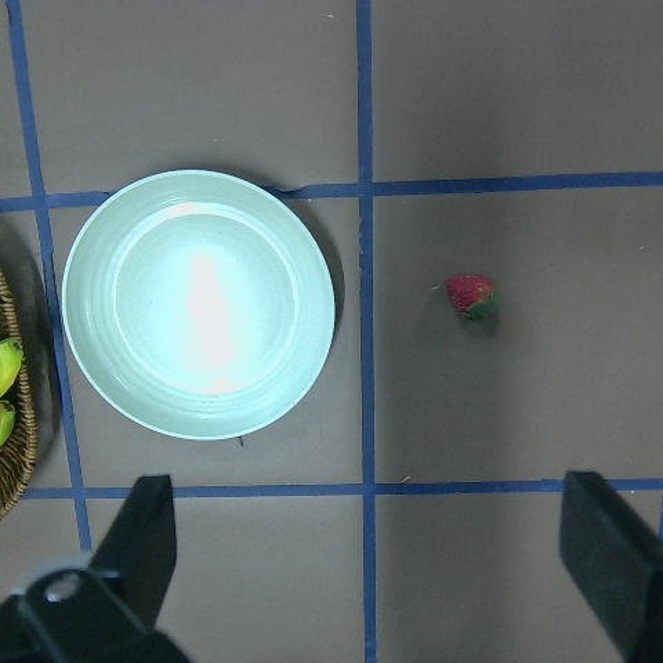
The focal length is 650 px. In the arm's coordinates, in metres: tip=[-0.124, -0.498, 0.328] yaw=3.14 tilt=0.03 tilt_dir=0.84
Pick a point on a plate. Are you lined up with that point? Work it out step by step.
Plate: at (196, 293)
Going straight down, the gripper lands at: (355, 281)
Error right in the image: about -0.117 m
Error up in the image: about -0.006 m
Image right, in the arm's axes = (cos(yaw), sin(yaw)) = (cos(3.14), sin(3.14)) = (-1.000, 0.002)
Image up, in the arm's axes = (-sin(yaw), cos(yaw)) = (-0.002, -1.000)
Move = error right * image right + error up * image up = -0.117 * (-1.000, 0.002) + (-0.006) * (-0.002, -1.000) = (0.117, 0.006) m
Goal = tip + move = (-0.124, -0.498) + (0.117, 0.006) = (-0.007, -0.492) m
Length of the move = sqrt(0.117^2 + 0.006^2) = 0.117 m
Lined up (within 0.02 m)? 0.117 >= 0.02, so no
